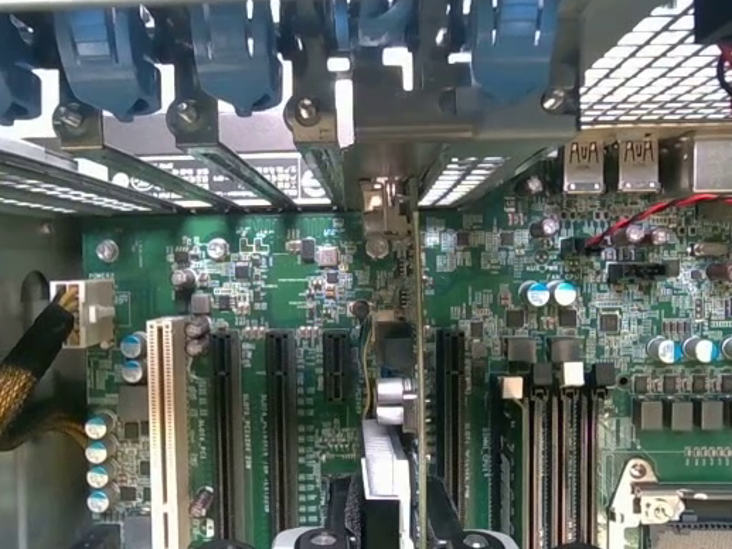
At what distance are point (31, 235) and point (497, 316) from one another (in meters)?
0.166

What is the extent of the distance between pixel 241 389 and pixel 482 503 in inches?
3.87

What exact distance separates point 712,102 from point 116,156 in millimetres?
148

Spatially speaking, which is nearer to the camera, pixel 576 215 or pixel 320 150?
pixel 320 150

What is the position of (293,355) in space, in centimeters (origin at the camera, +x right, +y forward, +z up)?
(-2.6, 20.1, -3.0)

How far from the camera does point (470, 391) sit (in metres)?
0.204

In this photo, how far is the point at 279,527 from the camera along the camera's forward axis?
0.670 feet

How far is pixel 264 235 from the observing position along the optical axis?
204 mm

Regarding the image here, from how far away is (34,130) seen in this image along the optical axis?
97 mm

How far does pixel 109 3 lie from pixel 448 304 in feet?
0.541

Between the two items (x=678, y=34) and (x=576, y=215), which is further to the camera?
(x=576, y=215)

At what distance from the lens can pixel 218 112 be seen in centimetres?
9.4

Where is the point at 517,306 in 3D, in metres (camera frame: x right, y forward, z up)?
(0.055, 0.204, -0.012)

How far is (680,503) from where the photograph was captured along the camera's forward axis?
0.200m

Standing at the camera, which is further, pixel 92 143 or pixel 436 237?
pixel 436 237

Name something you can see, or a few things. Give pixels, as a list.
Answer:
- gpu [391, 408]

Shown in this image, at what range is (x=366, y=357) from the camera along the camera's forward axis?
0.667 ft

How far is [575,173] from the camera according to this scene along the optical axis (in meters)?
0.187
